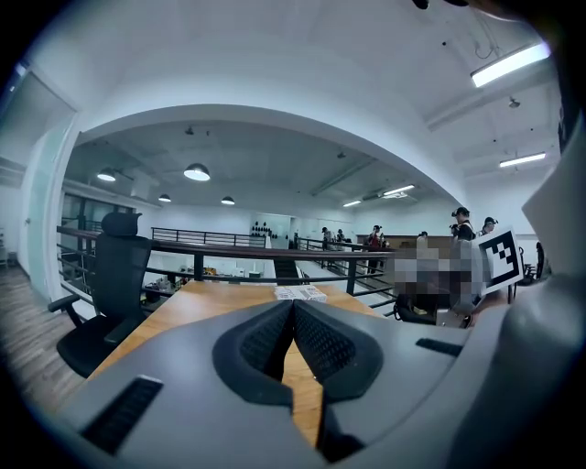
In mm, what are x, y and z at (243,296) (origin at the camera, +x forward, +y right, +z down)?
(707, -289, 348)

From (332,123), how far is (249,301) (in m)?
1.852

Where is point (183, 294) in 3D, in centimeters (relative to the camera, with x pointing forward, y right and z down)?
(60.8, -61.5, 33.4)

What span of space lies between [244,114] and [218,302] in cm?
170.3

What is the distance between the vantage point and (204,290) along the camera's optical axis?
27.40 inches

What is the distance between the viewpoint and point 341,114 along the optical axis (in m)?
1.337

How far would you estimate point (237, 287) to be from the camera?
823 millimetres

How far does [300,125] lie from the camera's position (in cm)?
133.3

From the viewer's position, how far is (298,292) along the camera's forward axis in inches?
29.27

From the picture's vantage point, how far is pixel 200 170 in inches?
98.78

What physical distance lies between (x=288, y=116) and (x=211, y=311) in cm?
175.6

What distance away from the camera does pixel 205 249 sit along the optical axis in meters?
0.922

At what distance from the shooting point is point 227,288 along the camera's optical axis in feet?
2.572

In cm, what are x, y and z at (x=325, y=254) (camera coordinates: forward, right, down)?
(120.8, 27.0, 18.0)

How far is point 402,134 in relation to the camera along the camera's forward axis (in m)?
1.687
